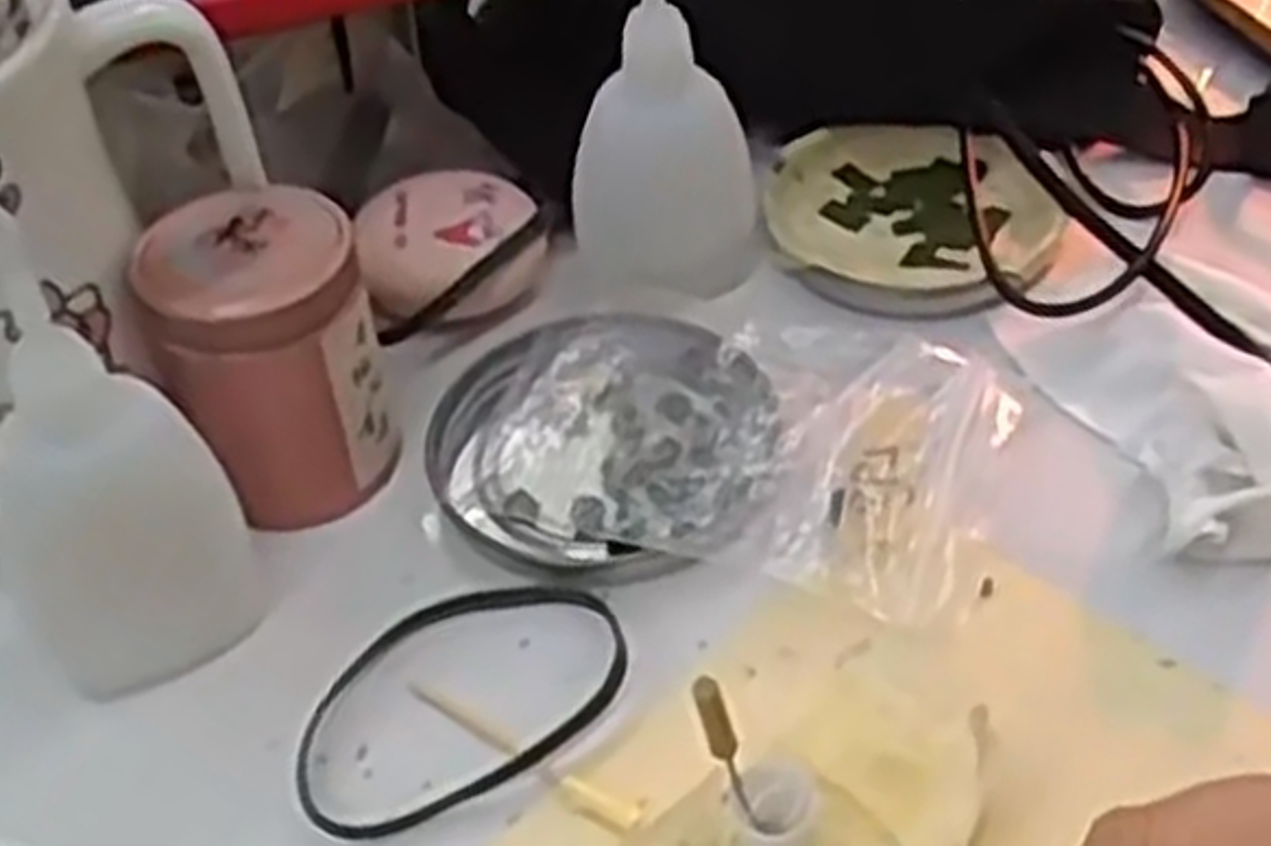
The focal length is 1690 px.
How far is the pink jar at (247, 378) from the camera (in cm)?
37.2
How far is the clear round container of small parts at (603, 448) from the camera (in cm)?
39.1
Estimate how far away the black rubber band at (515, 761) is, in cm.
34.5
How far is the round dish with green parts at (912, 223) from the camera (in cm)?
45.7
